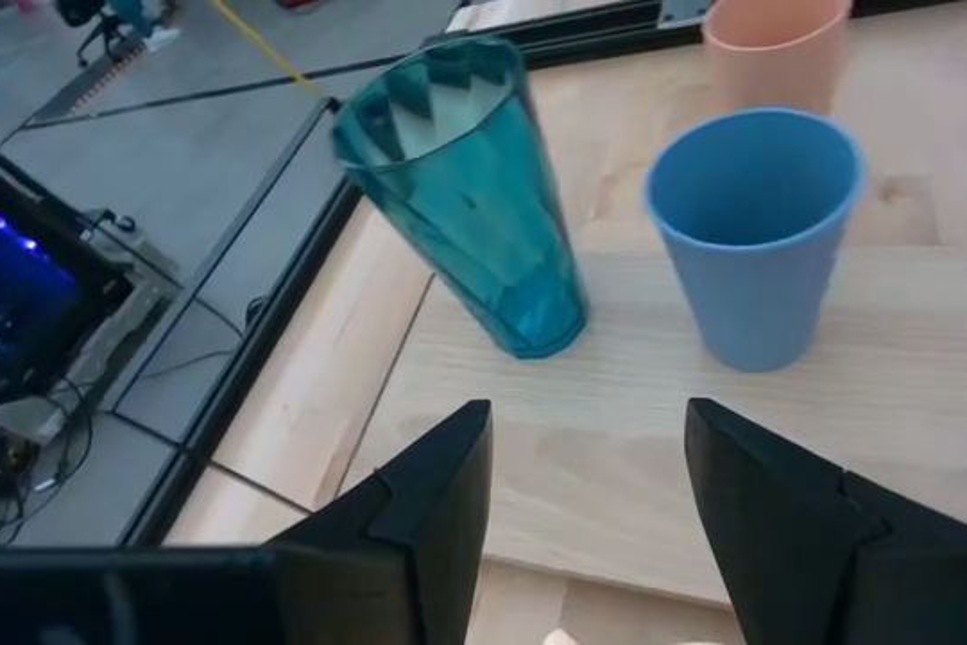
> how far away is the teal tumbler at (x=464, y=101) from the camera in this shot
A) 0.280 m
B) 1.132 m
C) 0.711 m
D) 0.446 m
A) 0.280 m
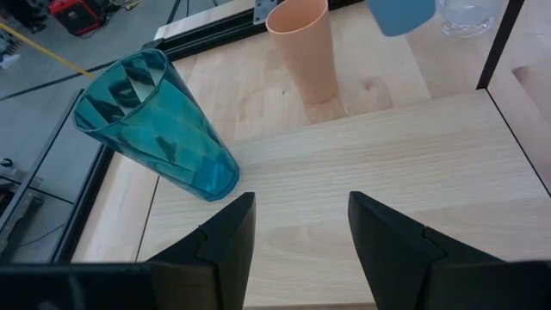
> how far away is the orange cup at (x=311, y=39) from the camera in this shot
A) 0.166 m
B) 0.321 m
B) 0.321 m
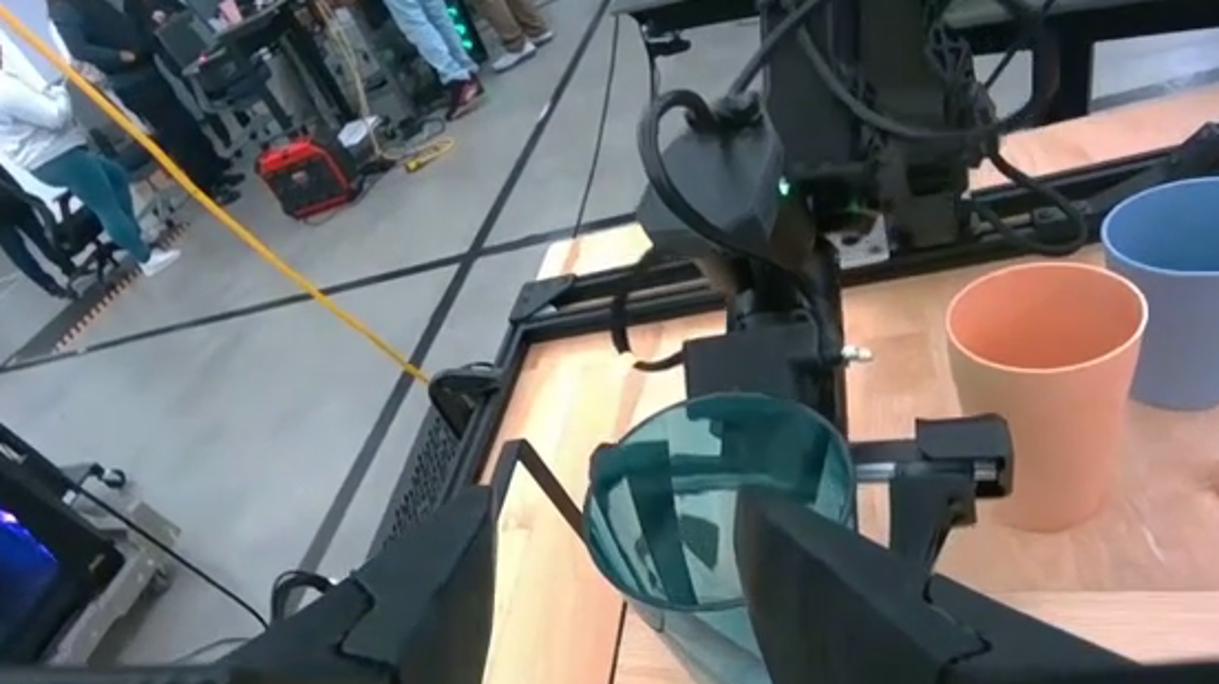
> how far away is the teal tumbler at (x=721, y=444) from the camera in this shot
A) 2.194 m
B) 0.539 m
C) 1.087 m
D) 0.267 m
D) 0.267 m
